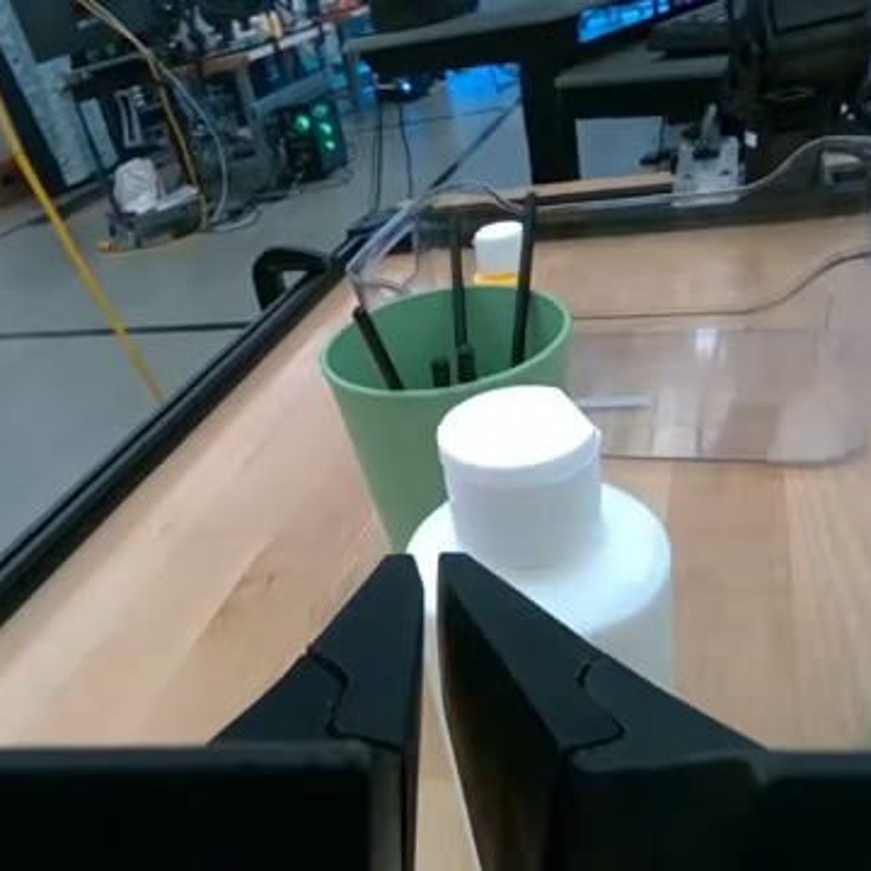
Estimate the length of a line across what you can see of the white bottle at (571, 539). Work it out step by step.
True size ≈ 4.8 cm
Edge pixels: (412, 539), (666, 539)
Size in the image = 666 − 412 = 254 px
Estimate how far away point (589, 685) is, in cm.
6.7
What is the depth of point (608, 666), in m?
0.071
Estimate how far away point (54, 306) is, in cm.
388.5
